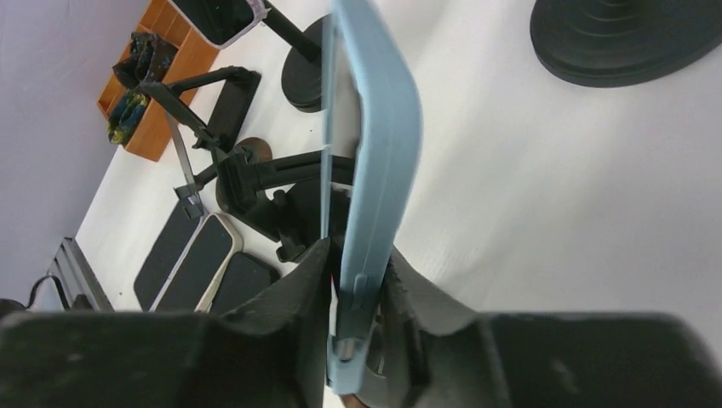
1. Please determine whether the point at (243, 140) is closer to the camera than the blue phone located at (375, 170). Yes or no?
no
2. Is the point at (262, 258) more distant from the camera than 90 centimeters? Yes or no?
no
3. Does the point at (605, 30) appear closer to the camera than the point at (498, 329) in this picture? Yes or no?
no
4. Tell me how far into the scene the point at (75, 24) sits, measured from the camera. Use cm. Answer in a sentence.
It's about 64.7 centimeters away.
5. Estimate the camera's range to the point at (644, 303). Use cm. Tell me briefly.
About 18.5 centimeters from the camera.
